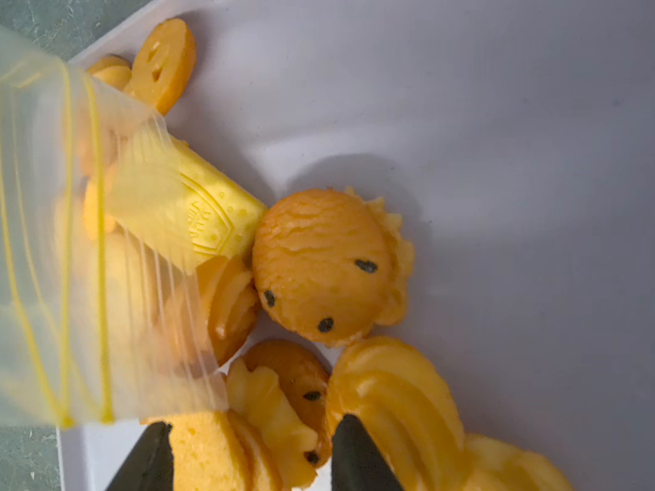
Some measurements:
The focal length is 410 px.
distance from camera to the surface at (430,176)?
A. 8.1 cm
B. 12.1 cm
B
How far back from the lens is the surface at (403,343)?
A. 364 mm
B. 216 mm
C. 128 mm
C
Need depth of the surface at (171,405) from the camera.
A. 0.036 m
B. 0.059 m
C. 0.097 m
C
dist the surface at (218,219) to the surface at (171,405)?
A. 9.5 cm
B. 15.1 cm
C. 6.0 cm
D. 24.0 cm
C
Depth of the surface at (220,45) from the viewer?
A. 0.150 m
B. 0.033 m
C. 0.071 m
A
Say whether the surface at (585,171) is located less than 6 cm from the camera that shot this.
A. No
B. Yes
A
